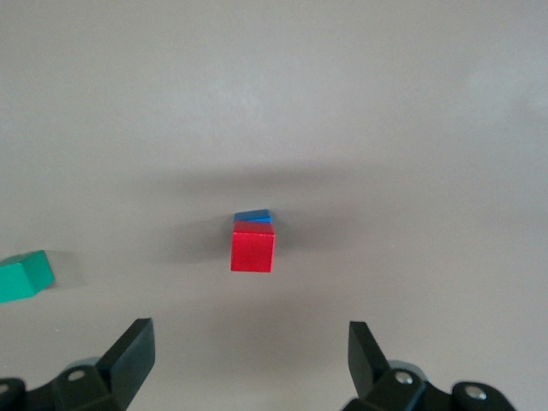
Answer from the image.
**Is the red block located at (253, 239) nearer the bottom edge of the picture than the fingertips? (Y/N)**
N.

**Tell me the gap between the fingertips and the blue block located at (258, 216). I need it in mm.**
Looks like 283 millimeters.

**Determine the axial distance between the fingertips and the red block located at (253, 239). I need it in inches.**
The red block located at (253, 239): 8.6 inches.

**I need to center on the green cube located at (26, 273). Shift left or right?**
For the green cube located at (26, 273), it's left.

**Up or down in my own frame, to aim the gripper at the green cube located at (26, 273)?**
It's down.

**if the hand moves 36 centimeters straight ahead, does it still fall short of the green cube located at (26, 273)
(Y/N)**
N

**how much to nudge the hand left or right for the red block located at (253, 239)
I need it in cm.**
My estimate is 1.3 centimeters left.

